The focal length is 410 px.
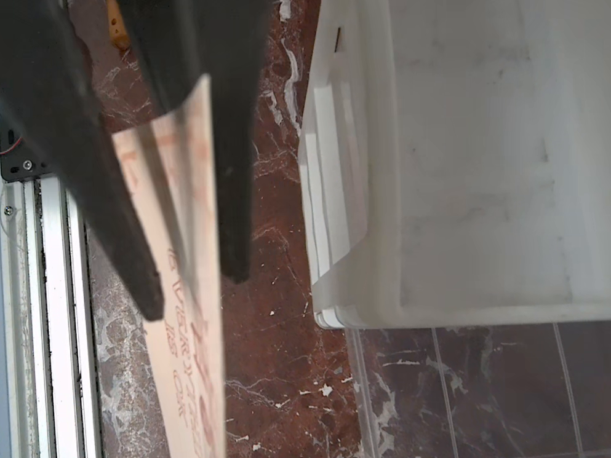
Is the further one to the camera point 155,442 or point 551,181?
point 155,442

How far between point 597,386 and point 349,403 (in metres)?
0.208

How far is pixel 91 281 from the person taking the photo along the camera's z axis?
0.387 metres

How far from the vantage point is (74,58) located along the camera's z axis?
0.055m

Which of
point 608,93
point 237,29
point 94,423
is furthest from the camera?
point 94,423

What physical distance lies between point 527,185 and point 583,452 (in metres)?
0.300

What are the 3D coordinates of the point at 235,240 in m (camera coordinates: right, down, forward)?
(-0.015, 0.002, 0.084)

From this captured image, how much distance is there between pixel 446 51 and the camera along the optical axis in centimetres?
22.8

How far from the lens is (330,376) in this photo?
0.391 m

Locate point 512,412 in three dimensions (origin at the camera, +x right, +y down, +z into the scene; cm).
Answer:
(17.5, 15.3, 39.9)

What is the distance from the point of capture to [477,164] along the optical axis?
21.8cm

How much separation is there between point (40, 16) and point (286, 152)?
38.3 cm

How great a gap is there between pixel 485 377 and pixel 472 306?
0.235m

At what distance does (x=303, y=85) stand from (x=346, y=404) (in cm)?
29.4

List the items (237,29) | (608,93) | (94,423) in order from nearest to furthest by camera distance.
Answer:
(237,29) < (608,93) < (94,423)

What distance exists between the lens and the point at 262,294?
401mm

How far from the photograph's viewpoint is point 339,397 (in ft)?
1.272

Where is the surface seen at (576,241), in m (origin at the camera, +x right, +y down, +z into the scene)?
(0.115, 0.007, 0.214)

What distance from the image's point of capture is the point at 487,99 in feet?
0.737

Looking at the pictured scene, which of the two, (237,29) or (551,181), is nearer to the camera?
(237,29)

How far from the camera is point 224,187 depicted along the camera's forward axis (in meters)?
0.078

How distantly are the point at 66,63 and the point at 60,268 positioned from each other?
40.0 centimetres

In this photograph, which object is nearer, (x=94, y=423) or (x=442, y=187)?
(x=442, y=187)
